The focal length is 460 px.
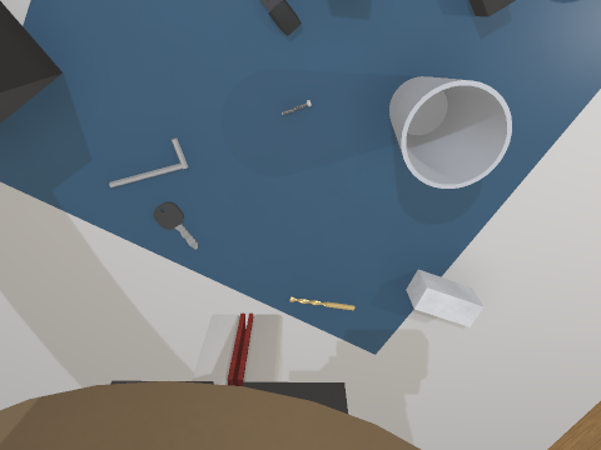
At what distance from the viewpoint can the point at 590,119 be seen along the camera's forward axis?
37.1 cm

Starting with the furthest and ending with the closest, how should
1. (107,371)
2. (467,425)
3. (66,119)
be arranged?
(467,425)
(107,371)
(66,119)

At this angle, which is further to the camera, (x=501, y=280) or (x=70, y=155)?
(x=501, y=280)

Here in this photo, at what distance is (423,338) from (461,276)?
0.078 metres

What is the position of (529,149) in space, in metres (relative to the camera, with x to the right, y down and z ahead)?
(0.190, -0.063, 0.381)

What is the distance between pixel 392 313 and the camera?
1.478 feet

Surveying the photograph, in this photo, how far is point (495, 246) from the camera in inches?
16.59

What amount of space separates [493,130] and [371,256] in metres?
0.165

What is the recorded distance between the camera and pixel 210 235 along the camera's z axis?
407 mm

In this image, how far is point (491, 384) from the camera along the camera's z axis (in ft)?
1.631

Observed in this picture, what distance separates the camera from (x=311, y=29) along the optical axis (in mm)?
335

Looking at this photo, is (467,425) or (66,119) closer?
(66,119)

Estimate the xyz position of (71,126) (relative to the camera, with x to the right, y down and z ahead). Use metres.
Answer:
(-0.181, -0.078, 0.362)

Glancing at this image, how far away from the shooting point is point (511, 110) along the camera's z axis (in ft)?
1.200

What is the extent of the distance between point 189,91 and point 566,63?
290 millimetres

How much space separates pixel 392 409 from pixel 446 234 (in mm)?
221

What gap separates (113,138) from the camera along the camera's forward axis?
36.7cm
